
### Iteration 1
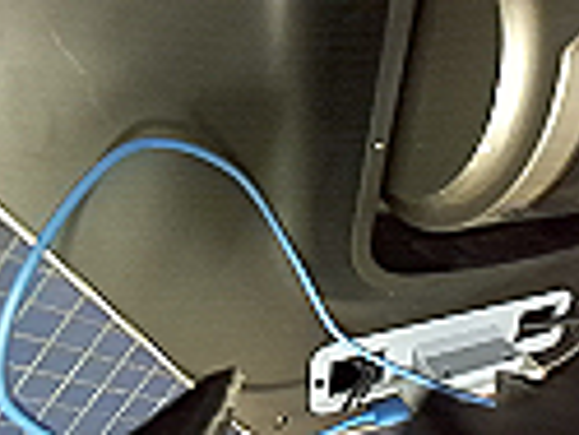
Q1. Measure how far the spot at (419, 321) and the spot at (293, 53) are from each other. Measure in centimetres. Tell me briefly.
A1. I get 18.6 cm.

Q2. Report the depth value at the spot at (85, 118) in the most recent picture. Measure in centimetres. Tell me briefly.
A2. It's about 16.4 cm away.


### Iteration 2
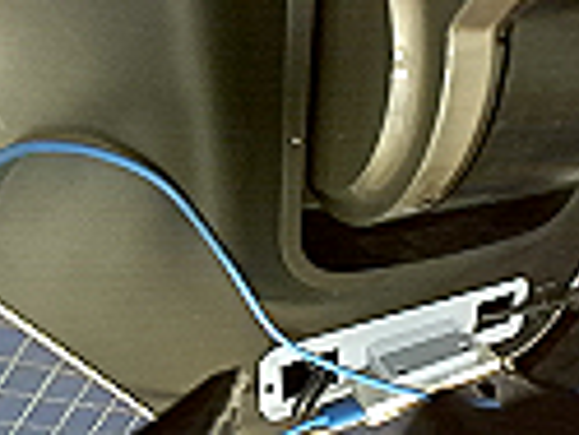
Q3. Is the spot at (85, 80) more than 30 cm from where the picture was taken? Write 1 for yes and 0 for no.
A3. 0

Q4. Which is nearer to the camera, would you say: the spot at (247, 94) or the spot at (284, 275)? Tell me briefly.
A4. The spot at (247, 94) is closer to the camera.

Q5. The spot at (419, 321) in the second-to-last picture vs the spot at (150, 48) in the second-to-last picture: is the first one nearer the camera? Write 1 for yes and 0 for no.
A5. 0

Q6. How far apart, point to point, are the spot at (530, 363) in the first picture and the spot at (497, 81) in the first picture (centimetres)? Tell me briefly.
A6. My estimate is 23.2 cm.

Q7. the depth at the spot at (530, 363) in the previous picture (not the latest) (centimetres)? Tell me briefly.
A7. Estimated at 28.2 cm.

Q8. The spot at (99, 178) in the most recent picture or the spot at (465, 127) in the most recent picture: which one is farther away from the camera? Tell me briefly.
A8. The farther one is the spot at (99, 178) in the most recent picture.

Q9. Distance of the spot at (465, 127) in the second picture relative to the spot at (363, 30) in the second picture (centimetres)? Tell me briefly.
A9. roughly 4.6 cm

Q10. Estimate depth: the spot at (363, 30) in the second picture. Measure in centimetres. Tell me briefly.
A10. I'd say 13.5 cm.

